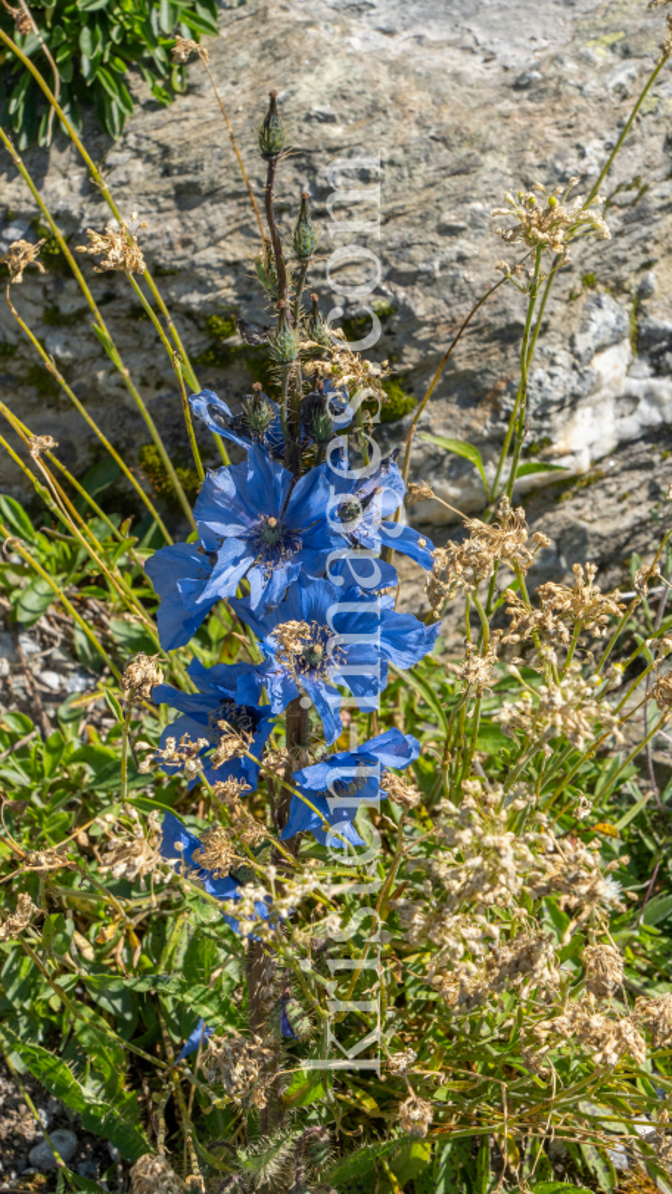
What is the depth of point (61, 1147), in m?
1.135
